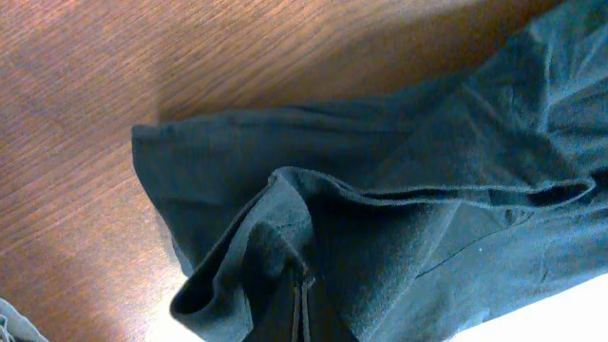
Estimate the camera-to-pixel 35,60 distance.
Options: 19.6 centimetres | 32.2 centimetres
19.6 centimetres
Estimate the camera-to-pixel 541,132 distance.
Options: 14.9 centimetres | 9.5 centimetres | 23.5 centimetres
23.5 centimetres
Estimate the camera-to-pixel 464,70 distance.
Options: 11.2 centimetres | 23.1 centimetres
23.1 centimetres
